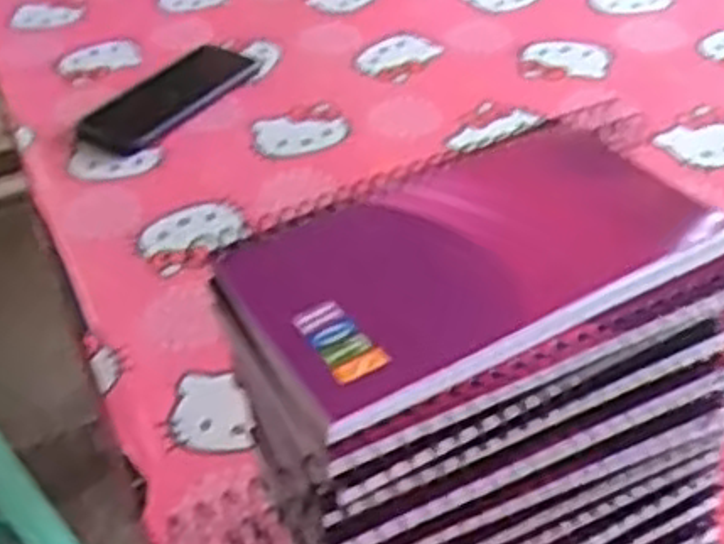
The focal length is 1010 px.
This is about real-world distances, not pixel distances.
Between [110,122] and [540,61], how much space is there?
382 millimetres

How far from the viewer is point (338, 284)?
0.921 ft

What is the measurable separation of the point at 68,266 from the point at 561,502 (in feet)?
1.704

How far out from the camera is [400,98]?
2.873 ft

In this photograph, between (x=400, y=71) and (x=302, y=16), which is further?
(x=302, y=16)

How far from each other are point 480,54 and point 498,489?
27.50 inches

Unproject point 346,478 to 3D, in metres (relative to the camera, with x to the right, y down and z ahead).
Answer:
(-0.004, 0.050, 0.248)

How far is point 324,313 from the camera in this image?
0.893ft

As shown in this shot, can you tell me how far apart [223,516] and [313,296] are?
1.111ft

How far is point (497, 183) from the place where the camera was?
1.027 ft

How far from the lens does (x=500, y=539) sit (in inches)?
11.39

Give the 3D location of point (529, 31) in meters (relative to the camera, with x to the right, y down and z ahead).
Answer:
(0.160, -0.231, 0.956)

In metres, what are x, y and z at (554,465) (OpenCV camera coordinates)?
(0.054, 0.054, 0.282)

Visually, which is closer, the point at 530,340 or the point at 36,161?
the point at 530,340

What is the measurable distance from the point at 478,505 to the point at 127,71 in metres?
0.767

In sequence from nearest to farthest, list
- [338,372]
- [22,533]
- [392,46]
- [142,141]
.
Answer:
[338,372] → [142,141] → [392,46] → [22,533]

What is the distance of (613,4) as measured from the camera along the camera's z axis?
972mm

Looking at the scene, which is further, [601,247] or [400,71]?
[400,71]

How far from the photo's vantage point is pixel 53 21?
1054 millimetres

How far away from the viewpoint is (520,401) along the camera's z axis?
0.263 meters

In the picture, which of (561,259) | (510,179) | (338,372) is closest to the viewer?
(338,372)

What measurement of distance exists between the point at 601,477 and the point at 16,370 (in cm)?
144.5

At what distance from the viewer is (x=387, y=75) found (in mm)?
904
